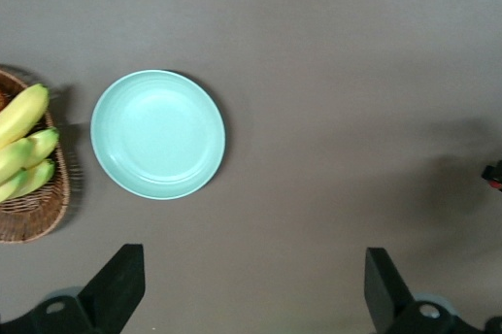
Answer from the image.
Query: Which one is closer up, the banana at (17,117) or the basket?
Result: The banana.
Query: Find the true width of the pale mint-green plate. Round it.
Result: 0.20 m.
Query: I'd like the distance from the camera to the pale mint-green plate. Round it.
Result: 0.58 m.
